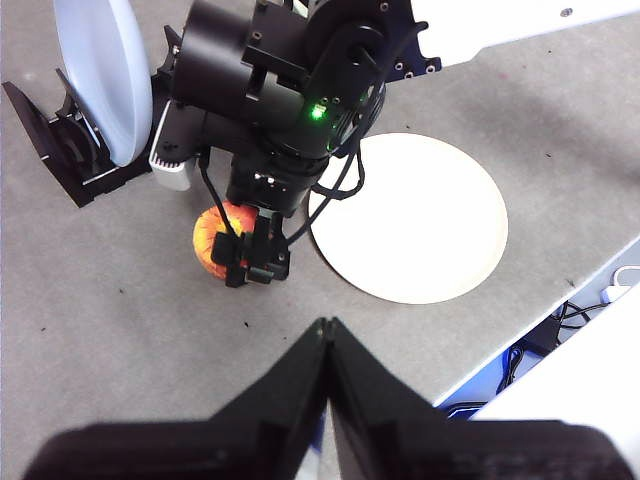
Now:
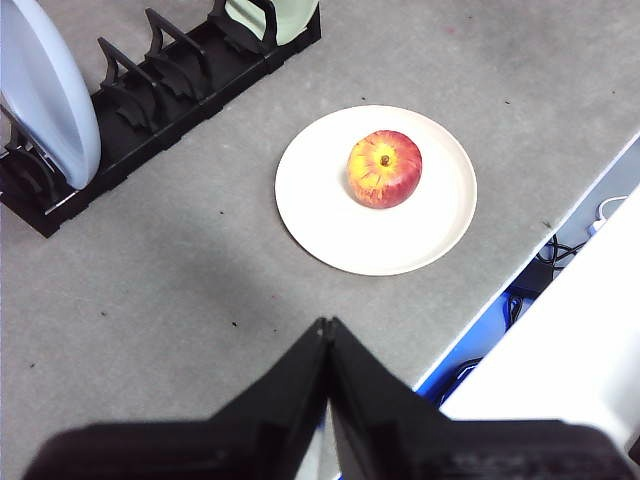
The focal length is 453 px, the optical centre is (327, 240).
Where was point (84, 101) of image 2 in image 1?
[145, 84]
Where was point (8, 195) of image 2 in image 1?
[52, 159]
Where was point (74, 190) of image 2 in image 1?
[115, 166]
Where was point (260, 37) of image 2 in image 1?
hidden
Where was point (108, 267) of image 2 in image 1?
[134, 246]
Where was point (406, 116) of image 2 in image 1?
[447, 151]
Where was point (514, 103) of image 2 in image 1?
[555, 157]
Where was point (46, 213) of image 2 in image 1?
[84, 183]
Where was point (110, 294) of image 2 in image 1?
[131, 273]
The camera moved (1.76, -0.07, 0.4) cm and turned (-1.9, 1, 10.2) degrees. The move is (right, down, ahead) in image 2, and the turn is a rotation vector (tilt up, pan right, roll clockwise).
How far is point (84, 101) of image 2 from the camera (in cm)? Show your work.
Match in image 1: (145, 84)
Lens distortion: small
Without the rotation = (145, 84) rotated by (1.9, -1, -10.2) degrees = (107, 102)
Disparity in x = 107 - 84 = 23 px
Pixels from centre = 107 - 327 = -220 px
Depth = (focal length · move right - pixels from centre · move ahead) / disparity = (453 · 1.76 - (-220) · 0.4) / 23 = (797.28 - (-88)) / 23 = 885.28 / 23 = 38.5 cm
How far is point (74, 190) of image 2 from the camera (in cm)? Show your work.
Match in image 1: (115, 166)
Lens distortion: small
Without the rotation = (115, 166) rotated by (1.9, -1, -10.2) degrees = (93, 190)
Disparity in x = 93 - 74 = 19 px
Pixels from centre = 93 - 327 = -234 px
Depth = (focal length · move right - pixels from centre · move ahead) / disparity = (453 · 1.76 - (-234) · 0.4) / 19 = (797.28 - (-93.6)) / 19 = 890.88 / 19 = 46.9 cm
